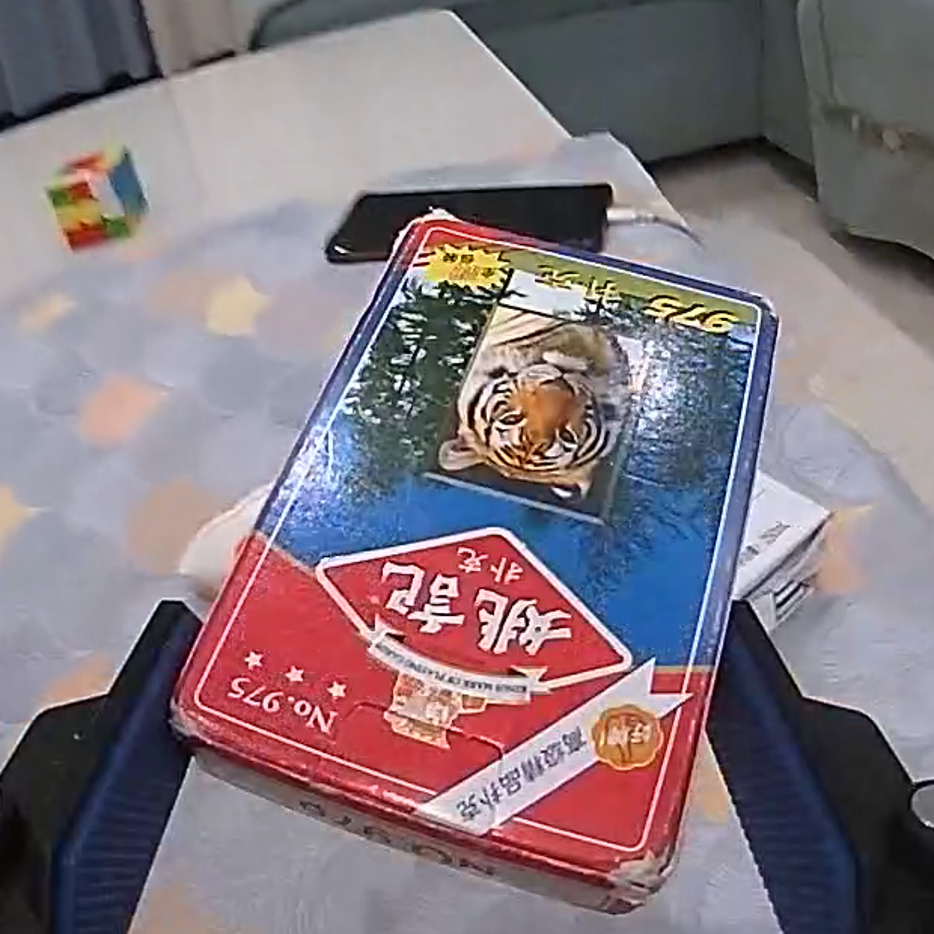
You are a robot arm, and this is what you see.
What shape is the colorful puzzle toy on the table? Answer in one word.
Cube
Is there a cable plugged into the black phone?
Yes, a white cable is plugged into one end of the phone.
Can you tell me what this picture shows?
A gripper holds a red and blue playing-card box with a tiger on it above a table with a patterned cover, with a colorful puzzle cube and a black phone behind it.
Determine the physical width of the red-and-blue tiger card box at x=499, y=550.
Approximately 0.059 meters
